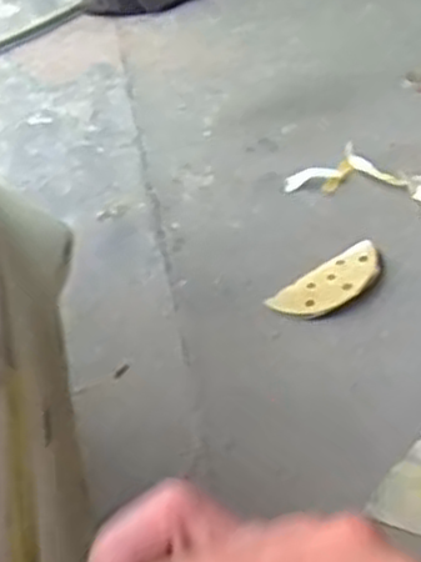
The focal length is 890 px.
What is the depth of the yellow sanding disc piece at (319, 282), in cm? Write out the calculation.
Opposite edges: (271, 310), (375, 245)
Physical size ≈ 13.7 cm
Size in the image = √((375 − 271)² + (310 − 245)²) = 123 px
Distance = focal length × physical size / size in the image = 890 × 13.7 / 123 = 99.1 cm
